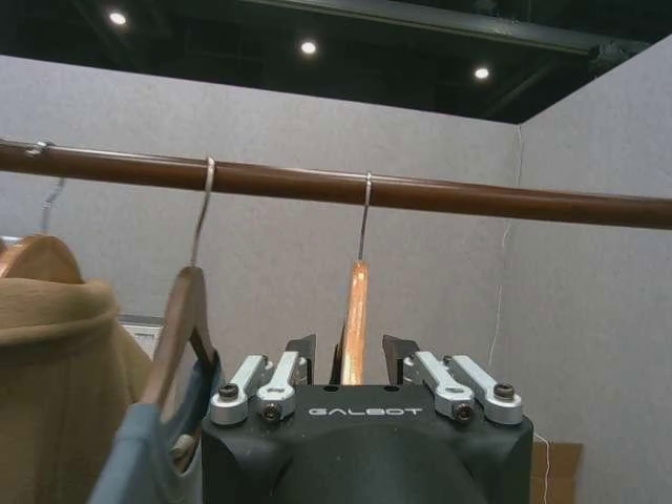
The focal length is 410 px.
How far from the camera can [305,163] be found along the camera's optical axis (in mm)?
1049

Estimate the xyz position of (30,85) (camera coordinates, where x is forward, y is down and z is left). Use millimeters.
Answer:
(972, -405, 718)

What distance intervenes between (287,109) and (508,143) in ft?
1.96

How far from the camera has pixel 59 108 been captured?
979mm

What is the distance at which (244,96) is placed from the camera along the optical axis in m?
1.02

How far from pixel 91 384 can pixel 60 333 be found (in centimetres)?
7.8

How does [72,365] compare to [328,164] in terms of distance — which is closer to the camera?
[72,365]

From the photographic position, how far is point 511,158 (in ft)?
3.59

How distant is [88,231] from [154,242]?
15.6 centimetres

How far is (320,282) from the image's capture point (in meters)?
1.03

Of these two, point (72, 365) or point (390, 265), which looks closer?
point (72, 365)

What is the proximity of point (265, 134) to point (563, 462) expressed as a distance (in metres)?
0.97

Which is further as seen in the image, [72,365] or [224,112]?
[224,112]

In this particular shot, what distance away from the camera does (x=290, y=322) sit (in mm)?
1027

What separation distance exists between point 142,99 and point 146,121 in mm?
57

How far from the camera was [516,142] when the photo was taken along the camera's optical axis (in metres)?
1.10

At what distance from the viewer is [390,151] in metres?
1.09

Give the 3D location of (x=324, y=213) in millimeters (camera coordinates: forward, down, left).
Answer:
(1061, -106, 17)

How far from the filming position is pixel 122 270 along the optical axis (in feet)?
3.27

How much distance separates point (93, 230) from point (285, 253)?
46.7 centimetres

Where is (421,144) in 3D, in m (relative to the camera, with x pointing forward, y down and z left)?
(1.102, -0.296, -0.241)
